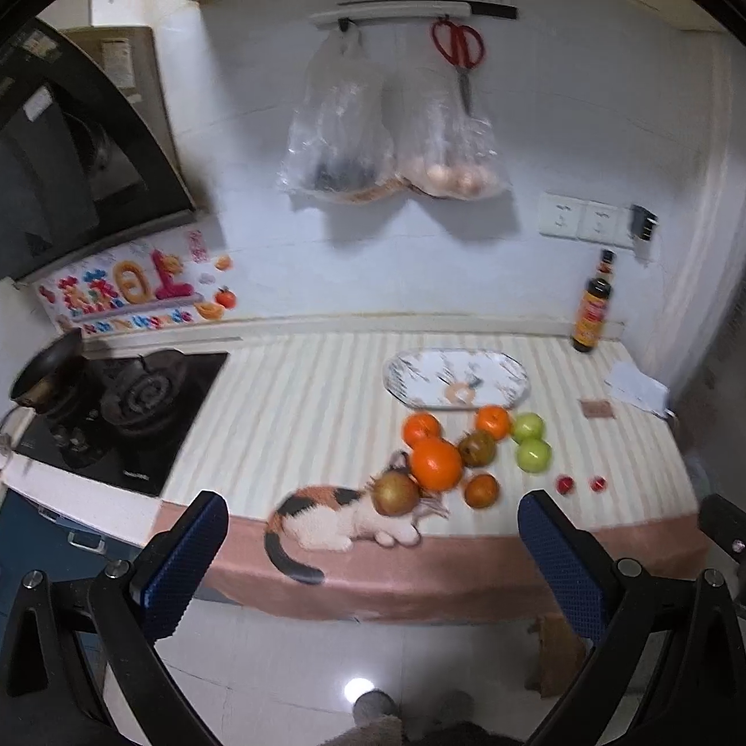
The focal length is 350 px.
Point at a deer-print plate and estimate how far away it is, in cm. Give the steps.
Location: (425, 379)
Edges: (384, 379), (528, 379)
Span in pixels = 528 - 384 = 144 px
Actual span ≈ 29.2 cm
Distance from the camera = focal length * actual span / span in pixels = 350 * 29.2 / 144 = 71.0 cm
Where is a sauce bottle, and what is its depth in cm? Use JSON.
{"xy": [591, 317], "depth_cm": 66.5}
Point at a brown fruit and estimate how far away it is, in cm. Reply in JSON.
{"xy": [482, 490], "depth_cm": 48.0}
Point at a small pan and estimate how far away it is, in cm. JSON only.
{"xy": [68, 350], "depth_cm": 72.2}
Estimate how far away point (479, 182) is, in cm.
47.9
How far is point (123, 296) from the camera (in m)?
0.82
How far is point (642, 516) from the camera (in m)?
0.44
